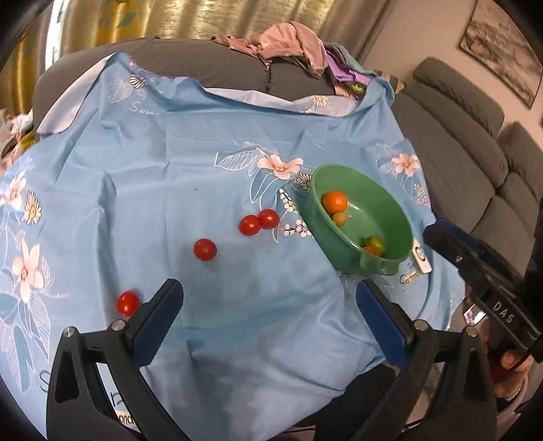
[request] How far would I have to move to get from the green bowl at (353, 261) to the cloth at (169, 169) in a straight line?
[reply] 30.7 centimetres
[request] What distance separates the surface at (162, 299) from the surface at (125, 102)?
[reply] 54.6 centimetres
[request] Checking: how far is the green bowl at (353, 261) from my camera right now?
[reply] 25.5 centimetres
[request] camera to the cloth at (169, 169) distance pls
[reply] 30.1 centimetres
